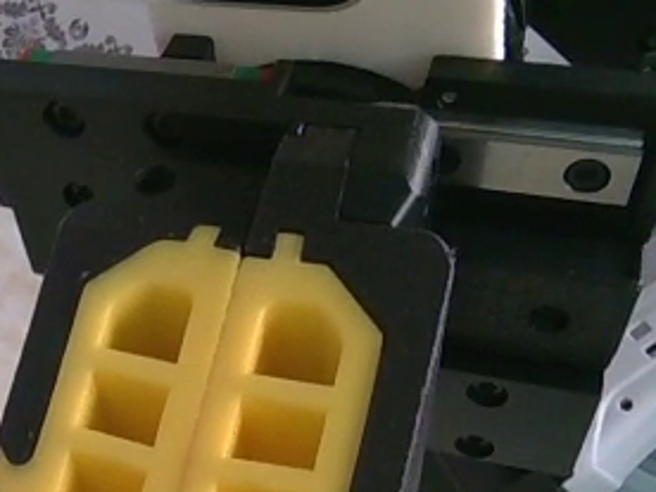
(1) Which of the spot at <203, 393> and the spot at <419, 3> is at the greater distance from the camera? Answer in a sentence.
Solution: Between the spot at <419, 3> and the spot at <203, 393>, the one that lies farther from the camera is the spot at <419, 3>.
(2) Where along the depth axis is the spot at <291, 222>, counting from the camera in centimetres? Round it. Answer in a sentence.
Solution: The estimated depth of the spot at <291, 222> from the camera is 12 cm.
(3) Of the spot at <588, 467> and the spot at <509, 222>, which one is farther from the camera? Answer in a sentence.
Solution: Between the spot at <588, 467> and the spot at <509, 222>, the one that lies farther from the camera is the spot at <588, 467>.
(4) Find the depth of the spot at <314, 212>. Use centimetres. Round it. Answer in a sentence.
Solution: The depth of the spot at <314, 212> is 12 cm.
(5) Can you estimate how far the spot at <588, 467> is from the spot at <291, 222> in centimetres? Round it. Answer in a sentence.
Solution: From the spot at <291, 222> to the spot at <588, 467> it is 35 cm.
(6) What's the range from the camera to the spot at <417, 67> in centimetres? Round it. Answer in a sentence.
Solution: The distance between the lens and the spot at <417, 67> is 15 cm.
